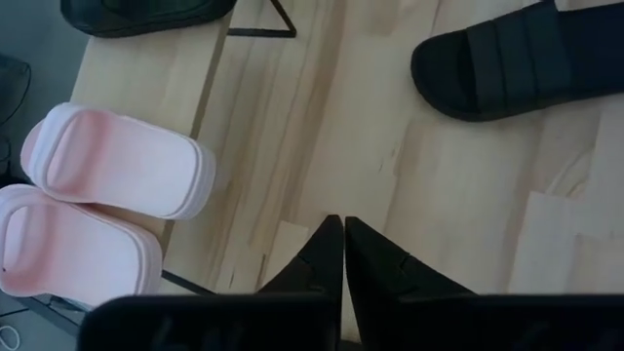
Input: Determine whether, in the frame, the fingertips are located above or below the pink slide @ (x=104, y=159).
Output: The fingertips appear below the pink slide @ (x=104, y=159) in the frame.
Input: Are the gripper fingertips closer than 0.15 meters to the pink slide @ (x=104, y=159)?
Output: No
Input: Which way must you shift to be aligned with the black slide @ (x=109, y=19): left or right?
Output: Left, no doubt.
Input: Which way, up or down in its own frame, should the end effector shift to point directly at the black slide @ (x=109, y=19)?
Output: The gripper should go up.
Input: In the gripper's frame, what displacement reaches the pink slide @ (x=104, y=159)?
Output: Move 8.4 inches to the left, 1.2 inches down and 7.7 inches forward.
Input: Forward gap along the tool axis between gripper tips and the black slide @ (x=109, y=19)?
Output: 10.8 inches from the fingertips.
